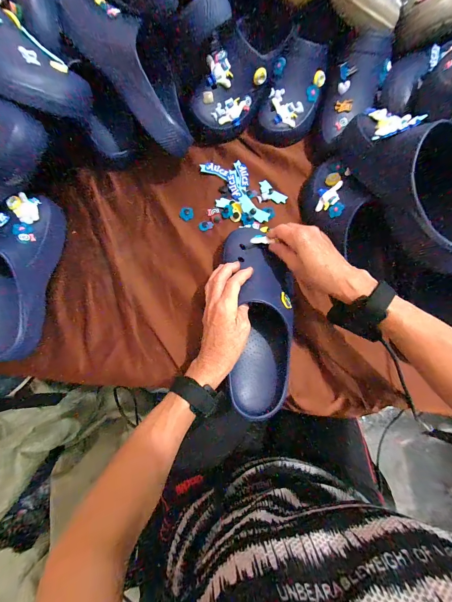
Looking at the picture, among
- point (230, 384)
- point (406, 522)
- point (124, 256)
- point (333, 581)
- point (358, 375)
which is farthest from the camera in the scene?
point (124, 256)

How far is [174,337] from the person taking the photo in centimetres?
43.0

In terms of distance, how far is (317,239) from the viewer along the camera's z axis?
340 millimetres

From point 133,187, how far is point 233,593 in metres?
0.56

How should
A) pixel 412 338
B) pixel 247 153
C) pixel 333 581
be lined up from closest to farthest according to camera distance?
pixel 333 581
pixel 412 338
pixel 247 153

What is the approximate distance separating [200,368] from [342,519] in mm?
201

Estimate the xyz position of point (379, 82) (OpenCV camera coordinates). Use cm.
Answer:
(26.7, -37.9, 45.3)

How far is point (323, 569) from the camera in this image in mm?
189

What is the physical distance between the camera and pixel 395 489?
90.7cm

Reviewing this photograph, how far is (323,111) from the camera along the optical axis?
0.49 m

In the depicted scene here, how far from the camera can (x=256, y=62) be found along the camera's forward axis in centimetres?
45.2

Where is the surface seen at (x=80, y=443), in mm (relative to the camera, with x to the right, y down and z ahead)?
(-452, 443, 810)

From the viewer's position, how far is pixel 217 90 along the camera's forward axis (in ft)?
1.52

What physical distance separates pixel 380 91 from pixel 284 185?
0.735ft

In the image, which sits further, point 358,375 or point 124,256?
point 124,256

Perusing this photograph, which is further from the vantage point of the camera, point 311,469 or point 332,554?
point 311,469

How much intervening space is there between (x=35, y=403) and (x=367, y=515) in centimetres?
83.0

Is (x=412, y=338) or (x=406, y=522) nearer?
(x=406, y=522)

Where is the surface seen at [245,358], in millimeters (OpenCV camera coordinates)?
(29, 88, 401)

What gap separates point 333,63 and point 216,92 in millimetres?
208

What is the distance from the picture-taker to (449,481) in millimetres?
882

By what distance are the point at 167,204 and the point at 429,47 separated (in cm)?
51.3

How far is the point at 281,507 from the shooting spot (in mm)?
277
